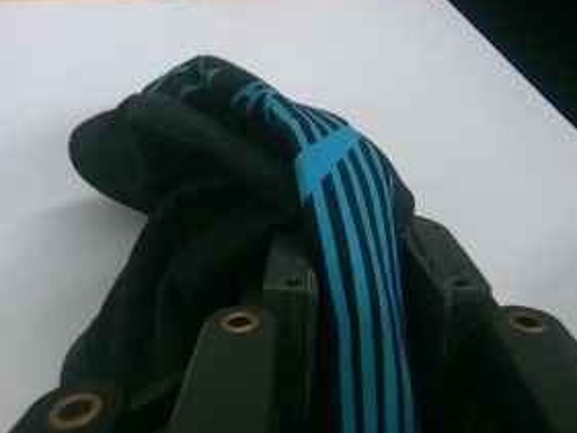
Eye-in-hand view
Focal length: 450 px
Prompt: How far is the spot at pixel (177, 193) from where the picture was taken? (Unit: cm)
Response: ~11.6 centimeters

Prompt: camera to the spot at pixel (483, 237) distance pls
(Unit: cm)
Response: ~25.5 centimeters

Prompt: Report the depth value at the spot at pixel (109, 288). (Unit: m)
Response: ~0.174 meters

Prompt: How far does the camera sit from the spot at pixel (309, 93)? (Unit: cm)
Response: ~27.7 centimeters

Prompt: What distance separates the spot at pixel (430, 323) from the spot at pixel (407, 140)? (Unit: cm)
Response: ~22.2 centimeters

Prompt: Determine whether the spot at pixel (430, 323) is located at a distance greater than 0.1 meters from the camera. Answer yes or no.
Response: No

